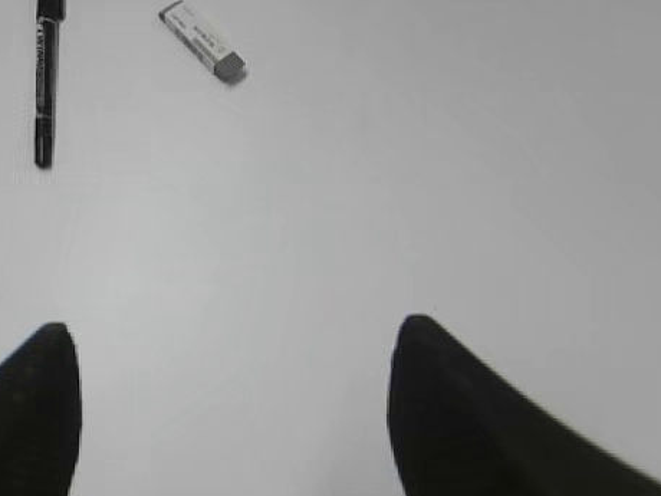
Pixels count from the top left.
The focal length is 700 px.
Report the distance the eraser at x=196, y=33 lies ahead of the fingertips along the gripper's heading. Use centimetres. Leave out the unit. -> 31.0
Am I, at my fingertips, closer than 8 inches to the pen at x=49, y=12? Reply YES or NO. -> NO
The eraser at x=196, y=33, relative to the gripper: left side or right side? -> left
